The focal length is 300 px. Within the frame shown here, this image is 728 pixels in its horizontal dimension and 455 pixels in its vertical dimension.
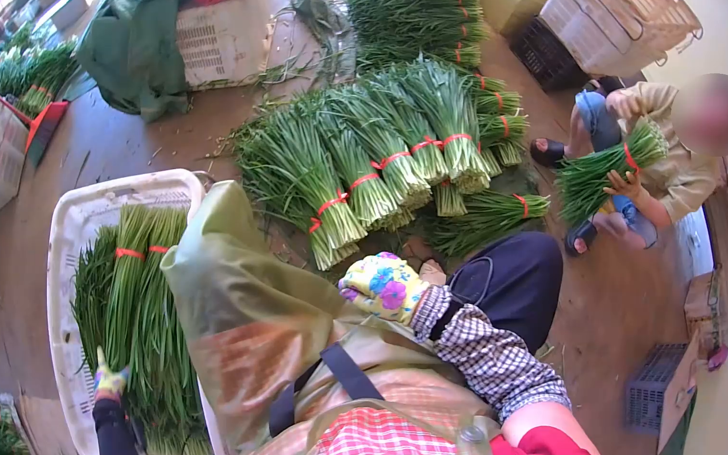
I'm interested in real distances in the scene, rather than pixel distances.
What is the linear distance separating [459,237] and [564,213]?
0.413 metres

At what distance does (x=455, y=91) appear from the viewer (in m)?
0.800

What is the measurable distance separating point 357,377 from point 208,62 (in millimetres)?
1074

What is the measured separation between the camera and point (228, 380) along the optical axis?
1.031 feet

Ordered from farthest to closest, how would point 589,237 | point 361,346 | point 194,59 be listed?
point 589,237 > point 194,59 > point 361,346

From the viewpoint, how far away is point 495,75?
49.80 inches

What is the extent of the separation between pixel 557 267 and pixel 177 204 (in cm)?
79.8

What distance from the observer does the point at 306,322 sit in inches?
16.63

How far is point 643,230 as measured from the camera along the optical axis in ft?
2.369

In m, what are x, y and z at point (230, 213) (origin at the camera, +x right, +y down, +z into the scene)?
(-0.218, -0.025, 0.445)

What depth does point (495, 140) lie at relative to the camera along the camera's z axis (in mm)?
995

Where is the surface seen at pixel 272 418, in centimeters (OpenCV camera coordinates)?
(-10.9, 22.0, 27.8)

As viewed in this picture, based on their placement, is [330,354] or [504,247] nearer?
[330,354]

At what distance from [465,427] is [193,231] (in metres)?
0.399

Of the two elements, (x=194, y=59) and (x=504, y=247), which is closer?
(x=504, y=247)

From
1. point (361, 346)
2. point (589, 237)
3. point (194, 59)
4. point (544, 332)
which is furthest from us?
point (589, 237)

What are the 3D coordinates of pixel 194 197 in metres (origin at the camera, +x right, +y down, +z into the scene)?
(-0.305, -0.057, 0.467)

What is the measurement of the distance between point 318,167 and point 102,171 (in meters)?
0.949

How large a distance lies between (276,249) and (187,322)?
1.701 feet

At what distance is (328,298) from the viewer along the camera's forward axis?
0.630 m

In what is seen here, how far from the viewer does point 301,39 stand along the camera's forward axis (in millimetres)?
1079

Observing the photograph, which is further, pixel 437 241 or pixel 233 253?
pixel 437 241

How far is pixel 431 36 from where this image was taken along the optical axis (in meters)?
0.999
